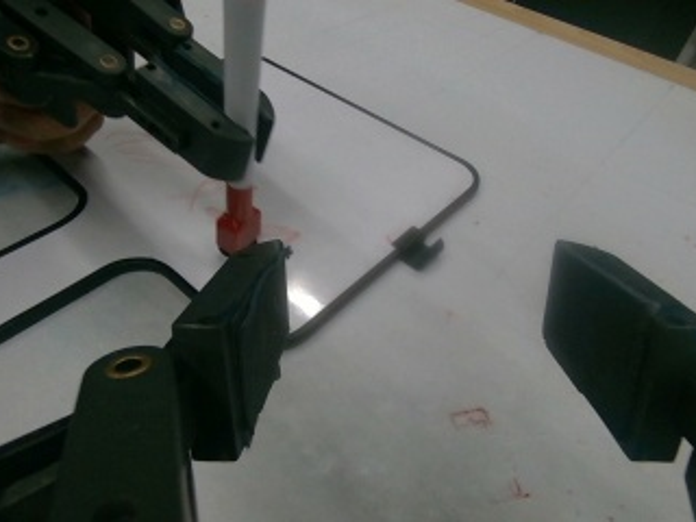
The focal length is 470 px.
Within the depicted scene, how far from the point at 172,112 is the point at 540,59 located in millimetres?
325

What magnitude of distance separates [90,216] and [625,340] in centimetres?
22.5

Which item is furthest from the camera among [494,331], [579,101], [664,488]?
[579,101]

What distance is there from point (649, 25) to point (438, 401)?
1.727 m

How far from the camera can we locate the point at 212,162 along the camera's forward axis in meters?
0.156

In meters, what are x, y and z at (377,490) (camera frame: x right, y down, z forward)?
(0.010, 0.074, 0.151)

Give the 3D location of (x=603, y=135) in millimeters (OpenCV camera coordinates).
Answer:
(168, -82, 299)

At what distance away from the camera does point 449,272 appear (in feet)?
0.700

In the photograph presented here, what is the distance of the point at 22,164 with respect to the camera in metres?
0.253

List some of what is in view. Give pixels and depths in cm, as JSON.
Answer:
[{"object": "small black clip", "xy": [416, 249], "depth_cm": 21.8}]

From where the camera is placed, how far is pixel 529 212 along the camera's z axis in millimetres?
245

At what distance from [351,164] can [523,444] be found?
0.165 m

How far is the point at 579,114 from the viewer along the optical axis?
1.035 ft

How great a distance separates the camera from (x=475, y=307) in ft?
0.658

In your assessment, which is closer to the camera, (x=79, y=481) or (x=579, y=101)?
(x=79, y=481)

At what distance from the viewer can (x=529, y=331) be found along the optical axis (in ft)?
0.634

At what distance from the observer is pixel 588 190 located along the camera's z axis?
25.9 cm

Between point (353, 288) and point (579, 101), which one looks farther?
point (579, 101)
